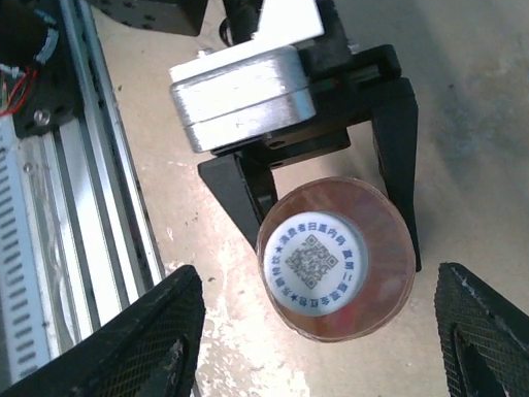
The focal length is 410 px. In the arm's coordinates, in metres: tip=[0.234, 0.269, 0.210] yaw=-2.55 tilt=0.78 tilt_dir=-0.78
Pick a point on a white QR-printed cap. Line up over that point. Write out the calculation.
White QR-printed cap: at (317, 253)
Where the gripper would land: (331, 281)
Gap right in the image ≈ -0.004 m
Gap up in the image ≈ 0.007 m
Image right, in the arm's axes = (cos(yaw), sin(yaw)) = (cos(-2.55), sin(-2.55)) = (-0.830, -0.558)
Image up, in the arm's axes = (-sin(yaw), cos(yaw)) = (0.558, -0.830)
Move = gap right × image right + gap up × image up = -0.004 × (-0.830, -0.558) + 0.007 × (0.558, -0.830) = (0.007, -0.004) m
Goal = tip + move = (0.234, 0.269) + (0.007, -0.004) = (0.241, 0.265) m
Distance to move = √(0.007² + (-0.004)²) = 0.008 m
Lined up to begin with (within 0.02 m)? 0.008 < 0.02, so yes
